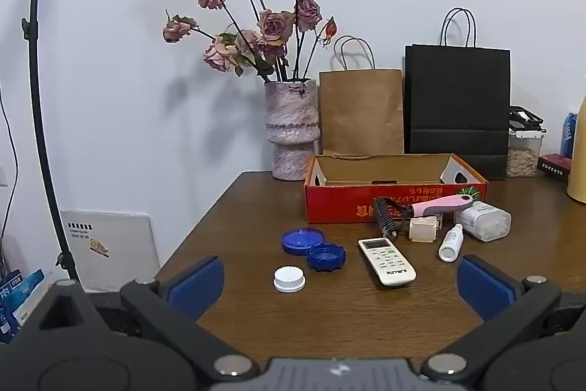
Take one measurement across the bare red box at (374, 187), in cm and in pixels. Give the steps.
True size ~ 32.5 cm
Endpoints: (305, 189), (486, 186)
Size in pixels = sqrt((486 - 305)**2 + (189 - 186)**2) = 181 px
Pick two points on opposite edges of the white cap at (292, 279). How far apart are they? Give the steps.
True size ~ 3.9 cm
Endpoints: (274, 279), (305, 279)
Size in pixels = 305 - 274 = 31 px
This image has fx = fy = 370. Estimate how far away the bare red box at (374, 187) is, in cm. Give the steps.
Distance from the camera = focal length * true size / size in pixels = 370 * 32.5 / 181 = 66.4 cm
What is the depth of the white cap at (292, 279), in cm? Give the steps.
Distance from the camera = focal length * true size / size in pixels = 370 * 3.9 / 31 = 46.5 cm
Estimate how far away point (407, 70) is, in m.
0.868
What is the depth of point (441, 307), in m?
0.401
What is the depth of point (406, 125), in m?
0.886
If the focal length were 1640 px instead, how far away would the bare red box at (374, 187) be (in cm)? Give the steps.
Distance from the camera = focal length * true size / size in pixels = 1640 * 32.5 / 181 = 294.5 cm
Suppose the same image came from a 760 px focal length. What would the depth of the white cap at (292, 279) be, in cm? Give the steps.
Distance from the camera = focal length * true size / size in pixels = 760 * 3.9 / 31 = 95.6 cm
